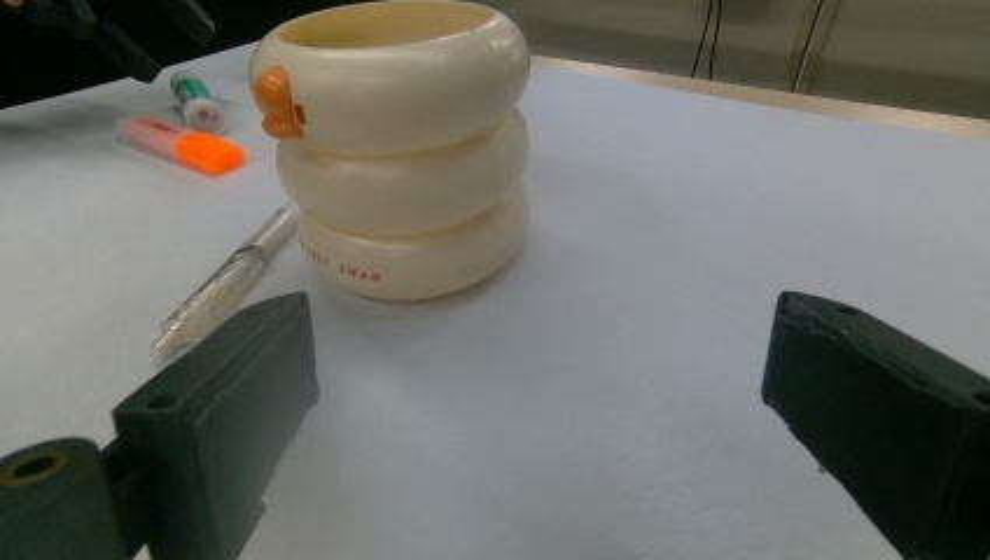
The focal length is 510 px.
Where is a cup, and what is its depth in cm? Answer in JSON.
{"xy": [398, 141], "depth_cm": 16.3}
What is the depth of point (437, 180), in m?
0.176
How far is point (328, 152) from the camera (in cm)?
16.9
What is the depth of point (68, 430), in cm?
16.7
